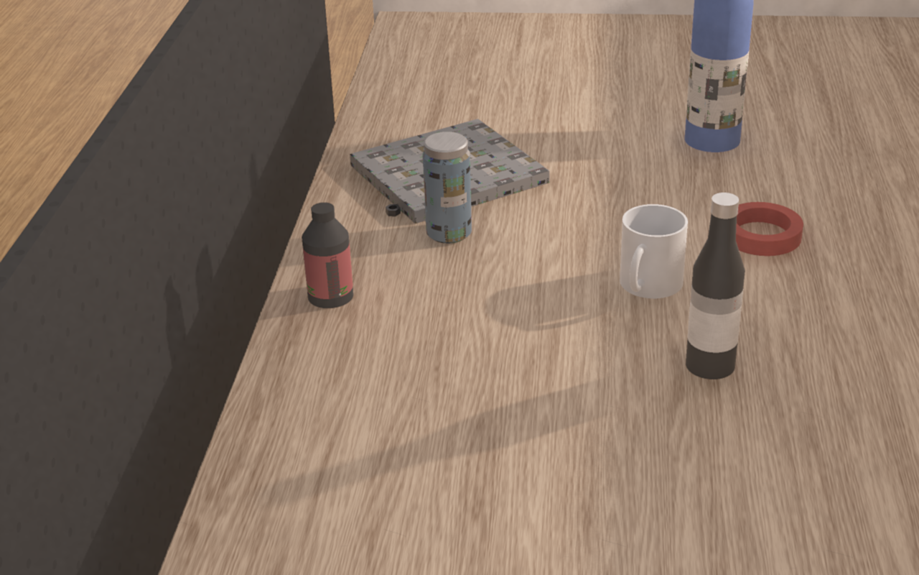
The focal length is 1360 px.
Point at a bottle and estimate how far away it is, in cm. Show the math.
Position in the image: (716, 295)
Opposite edges: (691, 283), (743, 288)
Size in pixels = √((743 - 691)² + (288 - 283)²) = 52 px
Real size ≈ 5.9 cm
Depth = focal length · real size / size in pixels = 1360 · 5.9 / 52 = 154.3 cm
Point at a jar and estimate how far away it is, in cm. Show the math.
Position in the image: (447, 187)
Opposite edges: (445, 131), (448, 243)
Size in pixels = √((448 - 445)² + (243 - 131)²) = 112 px
Real size ≈ 15.6 cm
Depth = focal length · real size / size in pixels = 1360 · 15.6 / 112 = 189.4 cm
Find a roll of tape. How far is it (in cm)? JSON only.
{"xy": [772, 241], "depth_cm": 185.2}
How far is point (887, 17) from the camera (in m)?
2.574
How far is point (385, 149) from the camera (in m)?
2.119
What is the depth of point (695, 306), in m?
1.594
